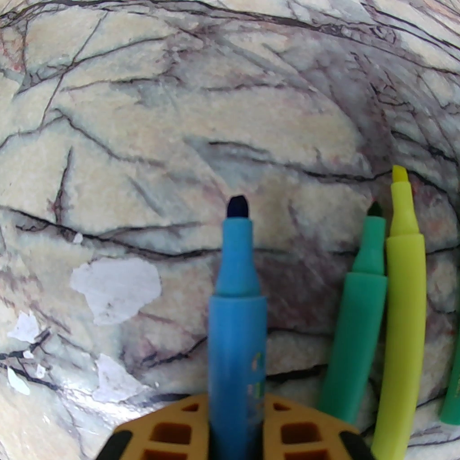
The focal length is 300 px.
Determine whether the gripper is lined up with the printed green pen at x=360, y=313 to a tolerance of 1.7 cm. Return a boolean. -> false
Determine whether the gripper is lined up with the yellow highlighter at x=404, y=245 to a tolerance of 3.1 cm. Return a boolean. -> false
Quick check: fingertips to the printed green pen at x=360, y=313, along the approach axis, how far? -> The printed green pen at x=360, y=313 is 7 mm ahead.
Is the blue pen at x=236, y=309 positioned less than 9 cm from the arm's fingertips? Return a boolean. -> true
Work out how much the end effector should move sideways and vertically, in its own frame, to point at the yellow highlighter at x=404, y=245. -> Shift 54 mm to the right and 40 mm up.
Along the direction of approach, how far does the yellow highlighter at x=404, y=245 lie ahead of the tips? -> Something like 21 mm.
